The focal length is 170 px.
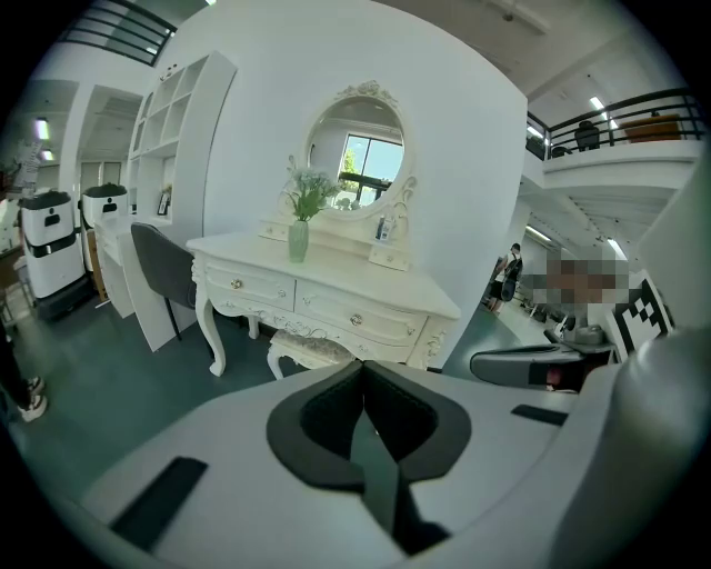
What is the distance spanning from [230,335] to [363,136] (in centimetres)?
149.0

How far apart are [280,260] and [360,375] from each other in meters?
0.489

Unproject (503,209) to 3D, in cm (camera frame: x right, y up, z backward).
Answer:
(78.8, 39.4, -69.8)

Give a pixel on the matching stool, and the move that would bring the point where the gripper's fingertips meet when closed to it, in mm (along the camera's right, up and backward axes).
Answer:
(312, 351), offset (-187, -223, -517)

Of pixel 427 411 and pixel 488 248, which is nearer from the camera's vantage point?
pixel 427 411

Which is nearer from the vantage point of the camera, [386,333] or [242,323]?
[386,333]

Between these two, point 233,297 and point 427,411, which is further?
point 233,297

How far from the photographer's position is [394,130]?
635mm

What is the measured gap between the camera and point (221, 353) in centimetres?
70.9

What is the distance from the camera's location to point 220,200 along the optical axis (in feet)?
2.709

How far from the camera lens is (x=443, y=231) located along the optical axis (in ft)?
2.535

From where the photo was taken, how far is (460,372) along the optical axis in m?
1.228

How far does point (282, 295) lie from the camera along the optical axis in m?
0.501

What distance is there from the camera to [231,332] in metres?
1.035

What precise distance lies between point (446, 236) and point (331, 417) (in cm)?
89.8

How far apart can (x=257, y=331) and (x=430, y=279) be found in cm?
115.1

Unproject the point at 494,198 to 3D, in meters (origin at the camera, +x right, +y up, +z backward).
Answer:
(0.719, 0.442, -0.684)

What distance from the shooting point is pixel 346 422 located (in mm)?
77
